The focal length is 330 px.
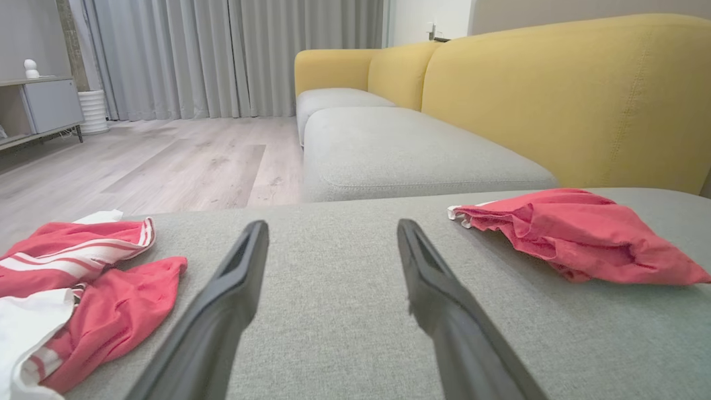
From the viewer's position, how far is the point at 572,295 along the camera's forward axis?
0.937 ft

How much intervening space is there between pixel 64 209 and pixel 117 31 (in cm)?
269.3

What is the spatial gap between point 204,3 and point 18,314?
3770 mm

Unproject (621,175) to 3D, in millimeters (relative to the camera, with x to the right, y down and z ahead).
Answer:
(572, -54, 733)

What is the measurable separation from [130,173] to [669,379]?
2117 millimetres

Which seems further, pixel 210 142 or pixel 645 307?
pixel 210 142

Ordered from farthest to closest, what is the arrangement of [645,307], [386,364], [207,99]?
[207,99] > [645,307] > [386,364]

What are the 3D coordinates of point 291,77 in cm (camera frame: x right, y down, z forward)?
(-68.6, -132.5, 351.7)

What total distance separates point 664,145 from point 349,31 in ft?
10.842

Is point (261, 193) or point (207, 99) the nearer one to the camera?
point (261, 193)

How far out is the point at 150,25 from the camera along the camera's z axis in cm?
308.2

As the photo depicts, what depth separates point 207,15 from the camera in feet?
10.357

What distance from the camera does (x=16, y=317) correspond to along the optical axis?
189 millimetres

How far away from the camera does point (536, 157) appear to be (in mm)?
910

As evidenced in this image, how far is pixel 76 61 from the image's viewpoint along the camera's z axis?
8.266ft

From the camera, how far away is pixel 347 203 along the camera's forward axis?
486mm

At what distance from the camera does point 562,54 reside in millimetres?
834

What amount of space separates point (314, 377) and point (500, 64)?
1131mm

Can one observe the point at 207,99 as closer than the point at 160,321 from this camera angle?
No

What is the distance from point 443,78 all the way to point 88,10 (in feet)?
11.654

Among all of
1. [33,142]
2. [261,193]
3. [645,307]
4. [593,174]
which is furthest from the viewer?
[33,142]

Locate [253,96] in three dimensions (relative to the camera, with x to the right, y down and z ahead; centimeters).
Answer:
(-110.4, -112.7, 350.1)

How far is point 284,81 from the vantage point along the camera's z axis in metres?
3.516
